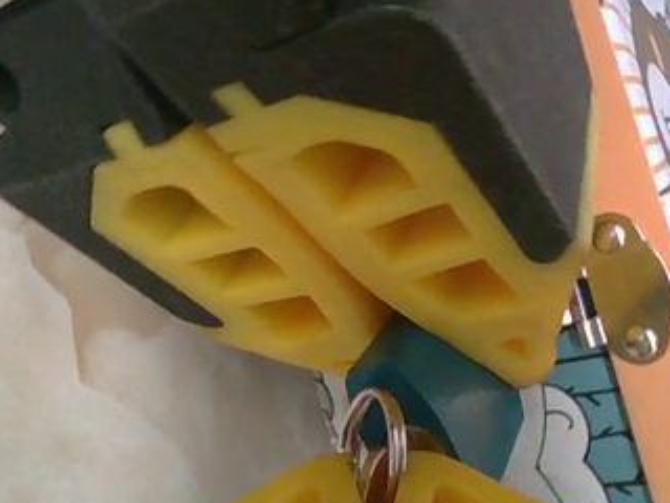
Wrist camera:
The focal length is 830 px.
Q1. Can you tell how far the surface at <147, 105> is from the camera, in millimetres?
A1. 74 millimetres

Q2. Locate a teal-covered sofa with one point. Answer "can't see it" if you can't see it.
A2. can't see it

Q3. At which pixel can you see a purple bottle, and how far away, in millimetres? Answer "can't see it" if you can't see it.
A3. can't see it

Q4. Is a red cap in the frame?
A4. nope

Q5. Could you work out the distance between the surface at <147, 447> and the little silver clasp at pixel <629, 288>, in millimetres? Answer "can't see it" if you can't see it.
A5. 110 millimetres

